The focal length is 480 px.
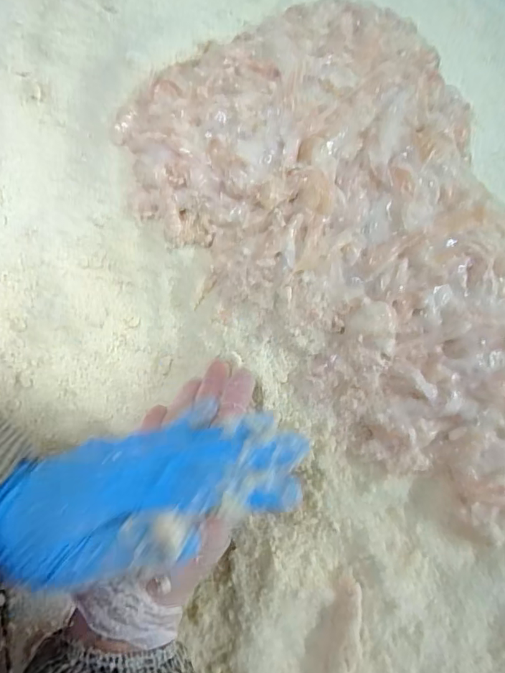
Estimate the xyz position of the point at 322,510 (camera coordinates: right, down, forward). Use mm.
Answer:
(54, 136, 370)

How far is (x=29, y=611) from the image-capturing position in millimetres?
349

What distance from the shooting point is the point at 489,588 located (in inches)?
13.67

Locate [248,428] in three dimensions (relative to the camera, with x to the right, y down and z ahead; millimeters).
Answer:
(-3, 58, 301)

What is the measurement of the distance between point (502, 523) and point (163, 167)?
1.239 feet

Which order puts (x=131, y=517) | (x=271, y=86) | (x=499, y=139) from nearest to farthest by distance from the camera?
(x=131, y=517) < (x=271, y=86) < (x=499, y=139)

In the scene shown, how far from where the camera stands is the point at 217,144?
0.397 m

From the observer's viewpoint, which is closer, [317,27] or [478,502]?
[478,502]

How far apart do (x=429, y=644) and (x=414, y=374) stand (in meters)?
0.194

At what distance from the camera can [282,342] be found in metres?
0.387

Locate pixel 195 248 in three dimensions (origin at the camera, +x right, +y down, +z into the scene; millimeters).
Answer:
(-50, -76, 415)

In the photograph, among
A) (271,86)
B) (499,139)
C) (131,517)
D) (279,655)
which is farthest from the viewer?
(499,139)

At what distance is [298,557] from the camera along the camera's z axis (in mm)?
358

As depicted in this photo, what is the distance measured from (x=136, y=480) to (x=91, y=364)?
0.571ft

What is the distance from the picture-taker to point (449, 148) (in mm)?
400

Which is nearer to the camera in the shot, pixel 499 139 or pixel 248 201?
pixel 248 201

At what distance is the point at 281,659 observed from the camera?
0.346m

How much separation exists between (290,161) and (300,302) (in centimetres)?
11.3

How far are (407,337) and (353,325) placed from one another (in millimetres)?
42

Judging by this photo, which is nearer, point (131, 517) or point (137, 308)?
point (131, 517)

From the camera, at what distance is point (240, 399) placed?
1.125 feet

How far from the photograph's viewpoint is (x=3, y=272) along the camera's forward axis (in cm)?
41.1

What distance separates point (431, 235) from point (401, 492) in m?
0.202
